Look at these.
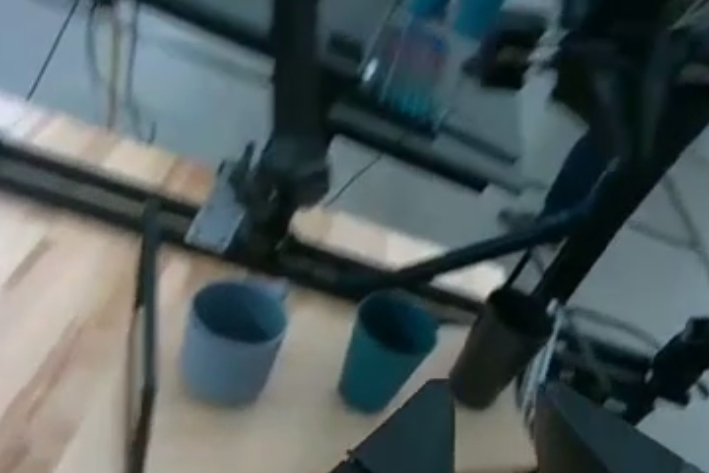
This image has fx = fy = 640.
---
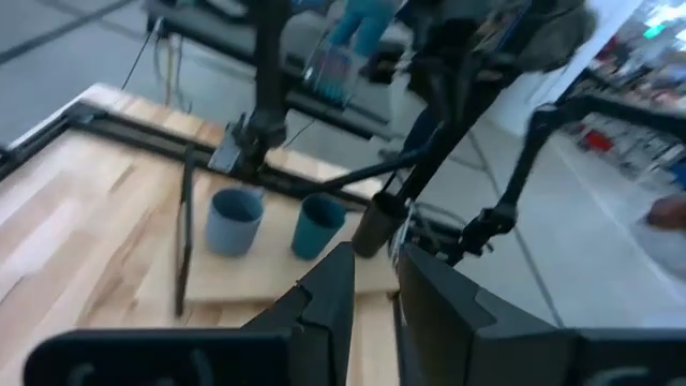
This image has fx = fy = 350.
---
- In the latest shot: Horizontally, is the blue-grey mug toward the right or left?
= left
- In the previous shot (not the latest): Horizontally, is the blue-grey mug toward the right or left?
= left
